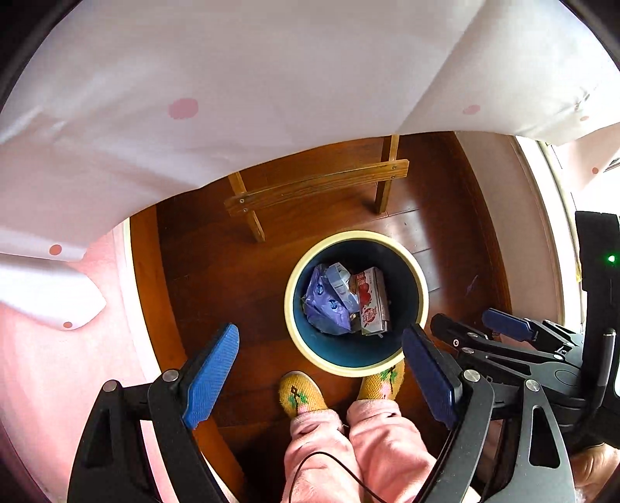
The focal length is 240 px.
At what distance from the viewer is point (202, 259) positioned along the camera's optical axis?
697mm

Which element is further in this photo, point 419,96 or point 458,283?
point 458,283

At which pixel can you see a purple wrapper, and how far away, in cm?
(324, 306), 52.0 cm

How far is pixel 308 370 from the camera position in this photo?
0.682 meters

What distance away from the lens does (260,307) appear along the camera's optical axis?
2.274 feet

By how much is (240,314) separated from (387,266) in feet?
1.483

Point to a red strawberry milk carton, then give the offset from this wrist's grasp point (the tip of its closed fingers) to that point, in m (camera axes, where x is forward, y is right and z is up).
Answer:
(371, 300), offset (0.385, 0.124, -0.045)

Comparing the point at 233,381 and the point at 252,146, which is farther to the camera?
the point at 233,381

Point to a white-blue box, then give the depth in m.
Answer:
[341, 288], 0.534 m

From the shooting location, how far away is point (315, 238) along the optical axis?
0.706 meters

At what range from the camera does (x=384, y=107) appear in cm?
10.1

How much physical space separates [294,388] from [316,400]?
0.236 ft

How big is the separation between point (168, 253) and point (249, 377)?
48.8 centimetres

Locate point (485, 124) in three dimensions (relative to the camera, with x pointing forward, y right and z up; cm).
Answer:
(12.2, 12.8, 10.5)

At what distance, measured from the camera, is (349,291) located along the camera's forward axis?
53.4 centimetres

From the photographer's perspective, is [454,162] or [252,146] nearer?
[252,146]

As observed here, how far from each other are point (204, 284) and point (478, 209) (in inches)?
38.34

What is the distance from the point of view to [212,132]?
0.090 metres

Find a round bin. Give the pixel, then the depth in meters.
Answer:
(291, 321), 0.389 meters

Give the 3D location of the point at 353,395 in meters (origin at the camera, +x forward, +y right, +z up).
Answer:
(0.667, 0.119, -0.414)

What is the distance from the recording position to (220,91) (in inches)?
2.65
